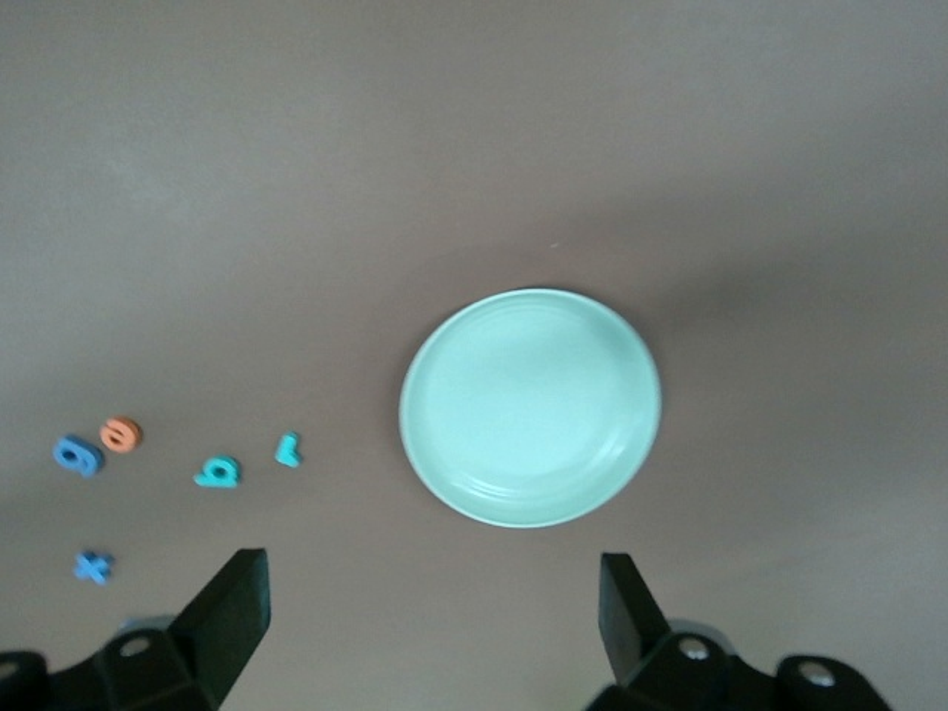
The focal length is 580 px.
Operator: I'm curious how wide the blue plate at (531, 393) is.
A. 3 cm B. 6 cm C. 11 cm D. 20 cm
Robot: D.
